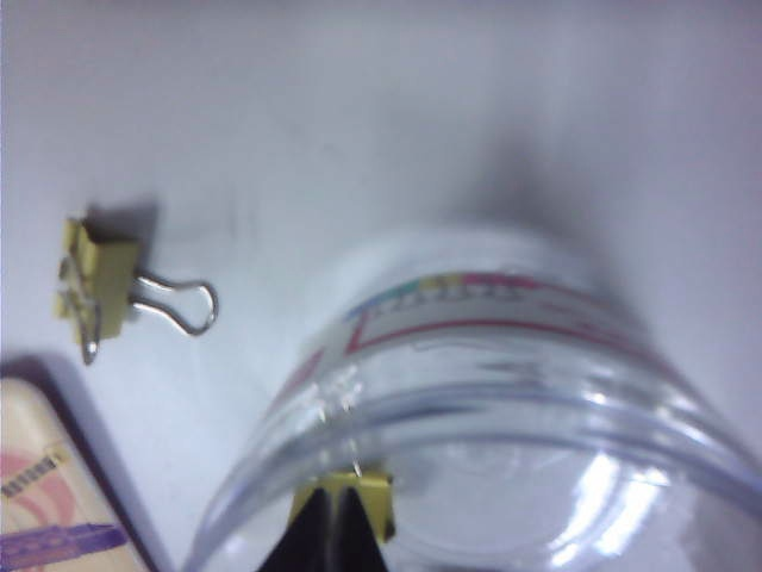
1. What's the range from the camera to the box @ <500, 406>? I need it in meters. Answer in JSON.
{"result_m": 0.114}
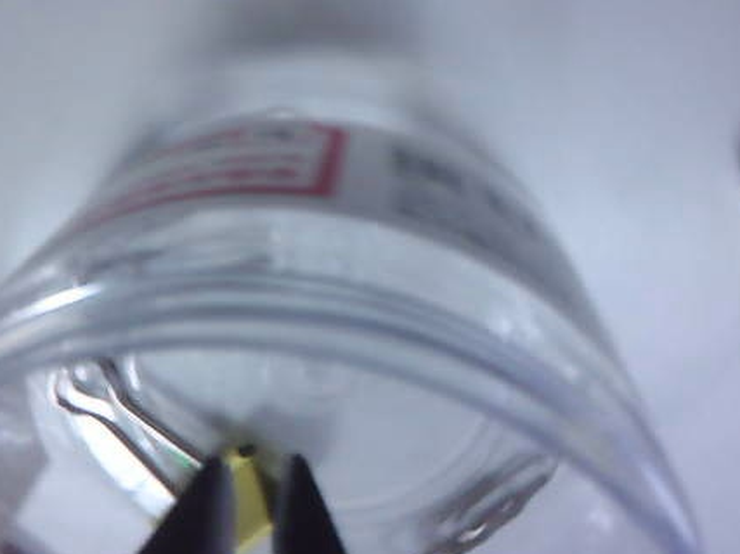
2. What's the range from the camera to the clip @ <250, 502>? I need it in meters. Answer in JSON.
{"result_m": 0.143}
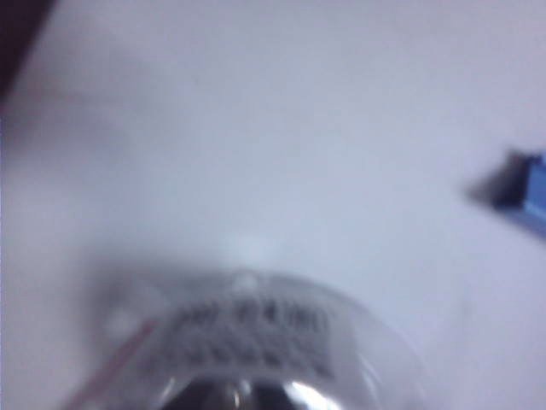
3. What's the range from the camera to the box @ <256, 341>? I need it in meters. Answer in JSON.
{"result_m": 0.098}
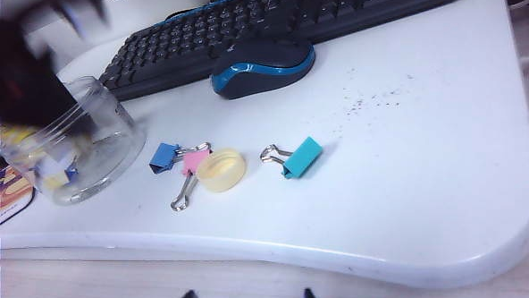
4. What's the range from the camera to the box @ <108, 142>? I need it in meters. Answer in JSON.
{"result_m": 0.377}
